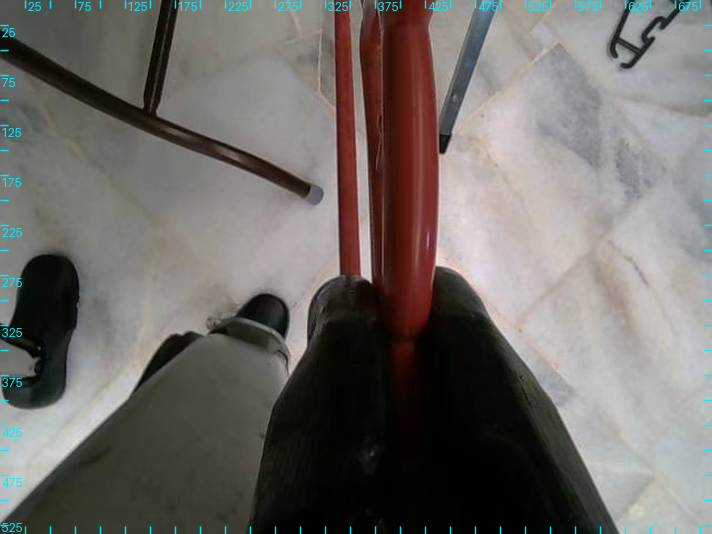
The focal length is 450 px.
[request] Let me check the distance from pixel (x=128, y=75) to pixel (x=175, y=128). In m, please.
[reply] About 0.20 m apart.
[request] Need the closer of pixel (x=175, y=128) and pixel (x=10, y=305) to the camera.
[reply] pixel (x=175, y=128)
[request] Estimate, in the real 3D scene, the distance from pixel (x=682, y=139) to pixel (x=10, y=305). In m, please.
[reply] It's about 1.02 m.
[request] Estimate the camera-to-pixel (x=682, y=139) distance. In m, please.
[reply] 0.72 m.
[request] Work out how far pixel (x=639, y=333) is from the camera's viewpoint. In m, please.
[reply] Maybe 0.70 m.
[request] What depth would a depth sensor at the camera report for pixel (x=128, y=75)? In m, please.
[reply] Around 0.61 m.
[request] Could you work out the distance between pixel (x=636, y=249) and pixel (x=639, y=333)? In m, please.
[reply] roughly 0.13 m
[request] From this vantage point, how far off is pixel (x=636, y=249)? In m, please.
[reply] About 0.70 m from the camera.
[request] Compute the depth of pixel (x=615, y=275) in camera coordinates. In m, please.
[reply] About 0.69 m.
